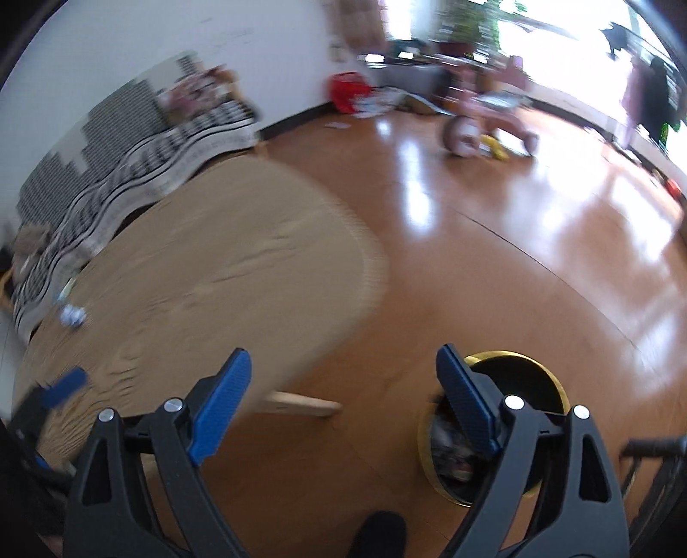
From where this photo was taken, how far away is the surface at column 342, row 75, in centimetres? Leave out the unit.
167.9
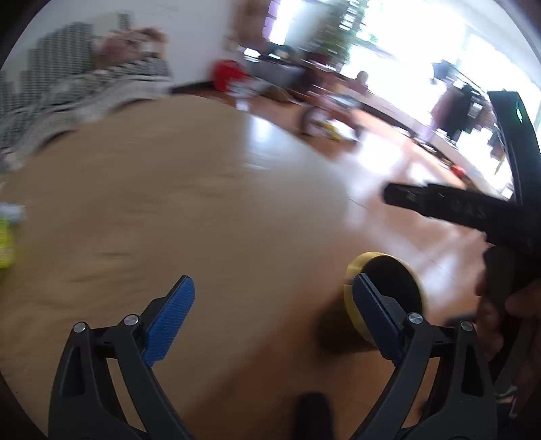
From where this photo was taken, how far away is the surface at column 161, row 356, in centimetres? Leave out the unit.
6.1
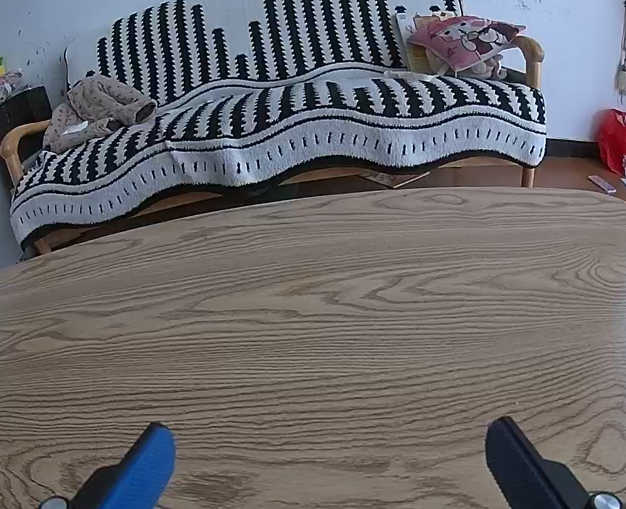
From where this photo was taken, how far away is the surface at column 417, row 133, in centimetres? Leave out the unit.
93.8
